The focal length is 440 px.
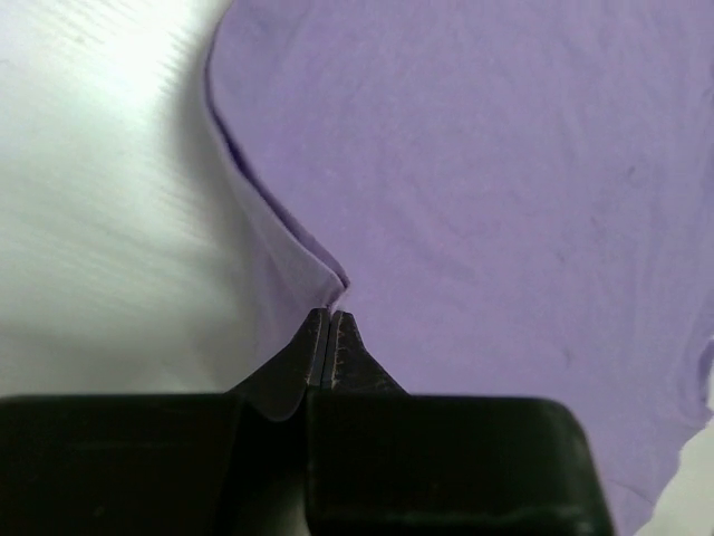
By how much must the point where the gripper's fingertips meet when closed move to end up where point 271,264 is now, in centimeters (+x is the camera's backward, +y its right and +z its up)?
(-5.8, -3.1, 2.1)

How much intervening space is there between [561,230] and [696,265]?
0.247 meters

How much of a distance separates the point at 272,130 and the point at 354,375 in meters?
0.144

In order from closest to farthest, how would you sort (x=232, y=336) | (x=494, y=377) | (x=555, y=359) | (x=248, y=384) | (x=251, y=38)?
(x=248, y=384)
(x=251, y=38)
(x=232, y=336)
(x=494, y=377)
(x=555, y=359)

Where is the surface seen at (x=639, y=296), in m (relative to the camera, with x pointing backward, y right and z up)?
(-0.407, 0.273, -0.023)

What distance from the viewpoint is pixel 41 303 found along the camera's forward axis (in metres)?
0.169

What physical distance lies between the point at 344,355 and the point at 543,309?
0.903 feet

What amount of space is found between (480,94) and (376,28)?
0.079 m

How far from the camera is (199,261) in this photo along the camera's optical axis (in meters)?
0.197

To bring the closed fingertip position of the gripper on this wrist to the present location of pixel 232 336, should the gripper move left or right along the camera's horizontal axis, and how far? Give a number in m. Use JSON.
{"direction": "left", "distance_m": 0.051}

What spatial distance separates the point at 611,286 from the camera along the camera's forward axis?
37.7cm

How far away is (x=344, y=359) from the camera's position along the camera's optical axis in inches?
3.90

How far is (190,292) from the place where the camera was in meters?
0.198

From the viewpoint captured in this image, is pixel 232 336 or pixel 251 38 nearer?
pixel 251 38

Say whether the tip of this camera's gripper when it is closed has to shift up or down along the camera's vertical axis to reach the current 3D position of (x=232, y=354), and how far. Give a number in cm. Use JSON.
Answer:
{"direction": "down", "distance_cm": 2.3}

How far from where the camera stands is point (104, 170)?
172mm

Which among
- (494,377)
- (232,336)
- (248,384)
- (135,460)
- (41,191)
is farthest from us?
(494,377)

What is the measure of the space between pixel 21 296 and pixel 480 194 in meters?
0.241

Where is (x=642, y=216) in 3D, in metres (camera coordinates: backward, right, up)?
(-0.380, 0.257, 0.049)

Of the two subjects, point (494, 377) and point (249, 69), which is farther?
point (494, 377)

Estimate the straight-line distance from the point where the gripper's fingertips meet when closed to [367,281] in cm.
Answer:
9.3

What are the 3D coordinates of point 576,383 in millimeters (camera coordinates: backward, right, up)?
(-379, 198, -97)

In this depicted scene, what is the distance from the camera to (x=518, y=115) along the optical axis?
279mm

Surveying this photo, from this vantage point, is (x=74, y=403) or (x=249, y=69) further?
(x=249, y=69)

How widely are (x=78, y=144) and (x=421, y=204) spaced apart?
168mm

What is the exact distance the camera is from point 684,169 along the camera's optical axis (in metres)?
0.402

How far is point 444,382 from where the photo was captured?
0.289m
